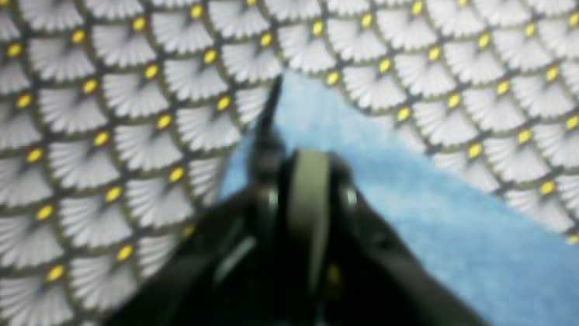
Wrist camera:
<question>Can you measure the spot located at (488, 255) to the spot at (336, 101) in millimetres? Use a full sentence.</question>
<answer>The estimated distance from the spot at (336, 101) to the spot located at (488, 255) is 100mm.</answer>
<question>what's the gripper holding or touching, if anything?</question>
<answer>Looks like blue fabric, but blurry</answer>
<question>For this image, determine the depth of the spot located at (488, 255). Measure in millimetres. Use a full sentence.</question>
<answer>The camera sees the spot located at (488, 255) at a depth of 178mm.</answer>
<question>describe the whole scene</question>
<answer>A piece of light blue fabric lies on a surface with a repeating fan pattern in white and black with yellow dots. The dark, blurry gripper comes in from the bottom of the frame, over the fabric, with a paler greenish-grey strip down its middle. The whole image is fairly soft.</answer>
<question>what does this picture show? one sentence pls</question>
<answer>A blurry wrist-camera view of a dark gripper at a piece of light blue cloth on a fan-patterned surface.</answer>
